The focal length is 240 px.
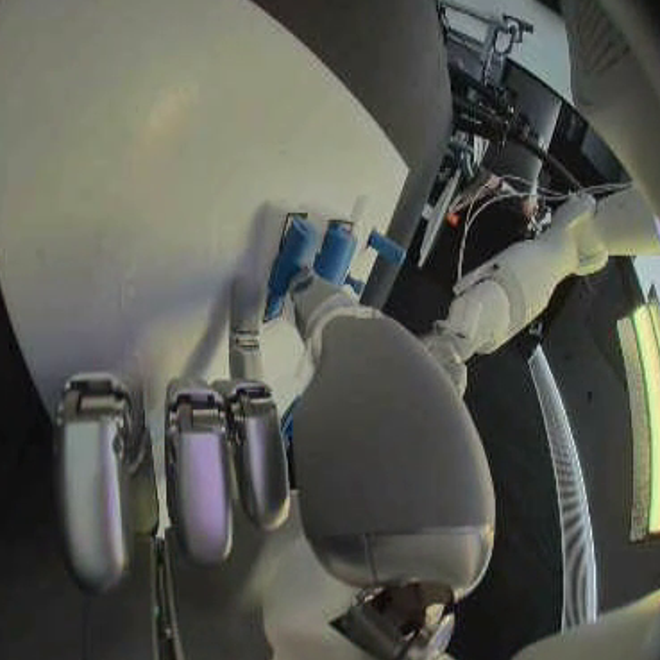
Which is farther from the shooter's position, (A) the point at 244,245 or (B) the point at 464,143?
(B) the point at 464,143

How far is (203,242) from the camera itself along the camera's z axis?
90 mm

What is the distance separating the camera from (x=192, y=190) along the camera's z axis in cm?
7.5

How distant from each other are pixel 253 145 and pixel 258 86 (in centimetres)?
2.1

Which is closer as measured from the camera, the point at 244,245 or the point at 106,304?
the point at 106,304

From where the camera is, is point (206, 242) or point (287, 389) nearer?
point (206, 242)

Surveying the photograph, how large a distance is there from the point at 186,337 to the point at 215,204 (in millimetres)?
52

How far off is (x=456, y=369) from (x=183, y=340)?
39.8cm

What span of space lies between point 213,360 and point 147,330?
0.174 feet

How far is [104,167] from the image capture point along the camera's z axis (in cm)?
4.3

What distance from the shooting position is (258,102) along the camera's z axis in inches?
3.20

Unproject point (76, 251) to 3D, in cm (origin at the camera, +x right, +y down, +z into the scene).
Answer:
(-7.2, -2.1, 4.4)

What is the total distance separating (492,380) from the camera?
1.816 m

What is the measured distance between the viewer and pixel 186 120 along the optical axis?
0.197 feet

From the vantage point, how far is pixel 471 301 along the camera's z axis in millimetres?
370

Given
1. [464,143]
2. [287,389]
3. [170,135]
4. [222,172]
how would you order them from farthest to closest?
[464,143]
[287,389]
[222,172]
[170,135]

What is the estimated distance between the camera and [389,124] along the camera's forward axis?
0.650 feet

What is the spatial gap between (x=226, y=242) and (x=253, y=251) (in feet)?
0.067

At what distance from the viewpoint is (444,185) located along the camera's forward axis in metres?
1.367

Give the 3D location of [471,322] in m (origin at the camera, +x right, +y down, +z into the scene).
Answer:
(0.231, -0.013, 0.366)

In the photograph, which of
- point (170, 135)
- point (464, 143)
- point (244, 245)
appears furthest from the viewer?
point (464, 143)

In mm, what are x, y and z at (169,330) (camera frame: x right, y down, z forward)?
(-70, -1, 91)

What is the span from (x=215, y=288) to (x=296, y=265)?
0.152 ft
